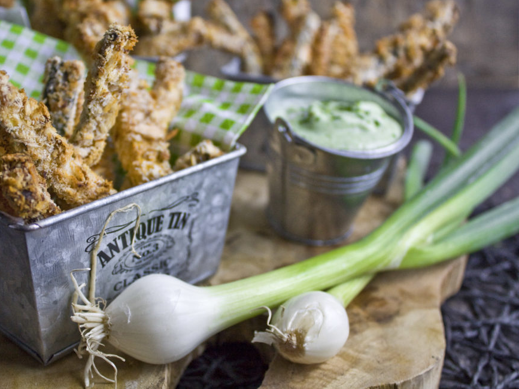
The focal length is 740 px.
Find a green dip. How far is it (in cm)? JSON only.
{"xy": [344, 125], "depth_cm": 43.8}
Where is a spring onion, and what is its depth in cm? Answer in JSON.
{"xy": [307, 328], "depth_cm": 35.1}
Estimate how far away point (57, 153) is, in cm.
33.2
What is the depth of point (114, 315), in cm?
34.4
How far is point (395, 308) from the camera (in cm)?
41.0
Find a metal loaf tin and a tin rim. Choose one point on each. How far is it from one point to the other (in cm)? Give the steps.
Metal loaf tin: pixel (65, 245), depth ≈ 33.1 cm
Tin rim: pixel (382, 94), depth ≈ 47.8 cm
Gap in the image plane ≈ 19.5 cm
Depth gap = 47.8 - 33.1 = 14.7 cm
Total distance = √(gap in the image plane² + depth gap²) = √(19.5² + 14.7²) = 24.4 cm
